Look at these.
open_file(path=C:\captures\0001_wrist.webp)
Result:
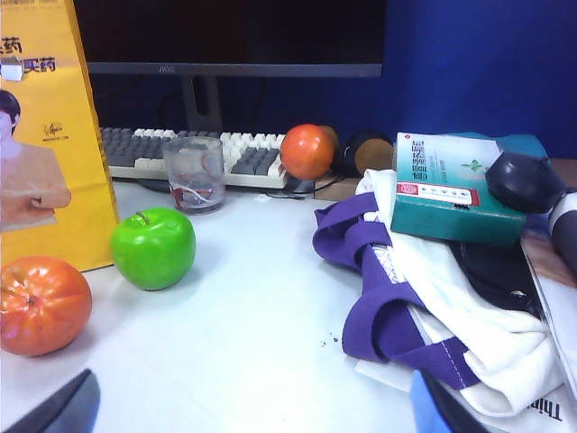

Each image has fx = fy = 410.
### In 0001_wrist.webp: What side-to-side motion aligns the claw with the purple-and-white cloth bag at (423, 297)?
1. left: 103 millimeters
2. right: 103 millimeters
2.

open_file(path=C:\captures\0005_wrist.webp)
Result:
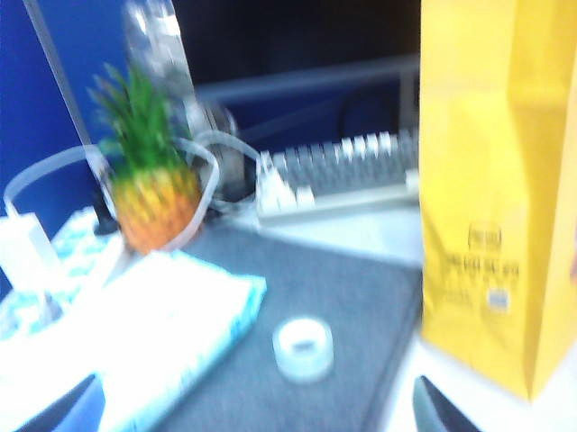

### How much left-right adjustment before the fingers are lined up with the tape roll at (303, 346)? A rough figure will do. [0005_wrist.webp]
right: 13 millimeters

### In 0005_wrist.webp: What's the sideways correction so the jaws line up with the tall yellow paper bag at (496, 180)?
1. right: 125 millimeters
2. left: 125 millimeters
1.

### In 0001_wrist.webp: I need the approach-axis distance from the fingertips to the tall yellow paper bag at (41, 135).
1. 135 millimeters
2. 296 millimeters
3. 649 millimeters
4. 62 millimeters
2.

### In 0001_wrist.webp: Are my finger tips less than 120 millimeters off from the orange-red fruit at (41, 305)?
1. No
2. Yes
1.

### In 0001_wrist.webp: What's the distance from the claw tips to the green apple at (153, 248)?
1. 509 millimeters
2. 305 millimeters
2.

